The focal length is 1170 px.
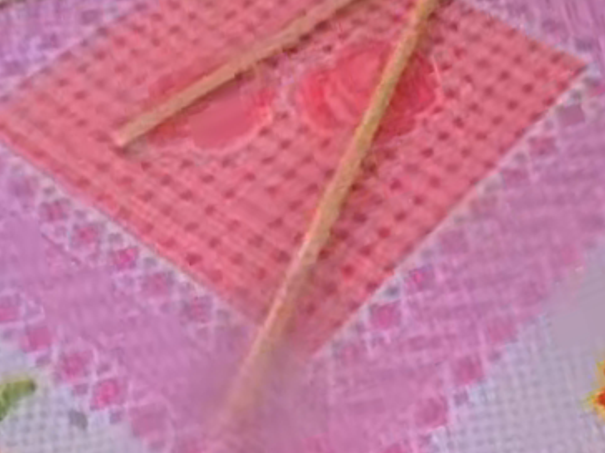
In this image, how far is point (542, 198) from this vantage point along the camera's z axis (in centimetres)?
65.1

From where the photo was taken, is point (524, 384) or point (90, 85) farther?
point (90, 85)

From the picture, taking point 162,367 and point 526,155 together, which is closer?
point 162,367

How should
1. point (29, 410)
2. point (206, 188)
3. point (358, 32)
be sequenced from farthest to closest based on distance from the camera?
point (358, 32), point (206, 188), point (29, 410)

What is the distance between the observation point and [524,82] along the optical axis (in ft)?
2.334

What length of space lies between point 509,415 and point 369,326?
78 millimetres

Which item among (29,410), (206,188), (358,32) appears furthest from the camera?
(358,32)

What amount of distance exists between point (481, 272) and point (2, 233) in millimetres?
246

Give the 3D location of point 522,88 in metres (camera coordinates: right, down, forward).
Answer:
(0.129, -0.081, 0.708)

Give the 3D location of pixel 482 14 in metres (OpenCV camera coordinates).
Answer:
(0.112, -0.133, 0.747)

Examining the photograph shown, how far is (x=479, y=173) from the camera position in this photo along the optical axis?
0.660 meters

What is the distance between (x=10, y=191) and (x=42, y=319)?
0.082m

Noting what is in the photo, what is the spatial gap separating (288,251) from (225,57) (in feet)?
0.510

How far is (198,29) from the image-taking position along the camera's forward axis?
28.08 inches

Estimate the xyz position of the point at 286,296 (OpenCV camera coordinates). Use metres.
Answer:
(-0.008, 0.035, 0.580)

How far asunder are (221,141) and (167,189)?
0.050m

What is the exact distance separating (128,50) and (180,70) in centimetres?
3.4

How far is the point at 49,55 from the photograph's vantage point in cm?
67.7

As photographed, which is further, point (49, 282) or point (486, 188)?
point (486, 188)

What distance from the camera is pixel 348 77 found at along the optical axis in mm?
693

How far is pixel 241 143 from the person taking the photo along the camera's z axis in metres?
0.652

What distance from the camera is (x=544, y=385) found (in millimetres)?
569

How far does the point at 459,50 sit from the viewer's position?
72.1 centimetres
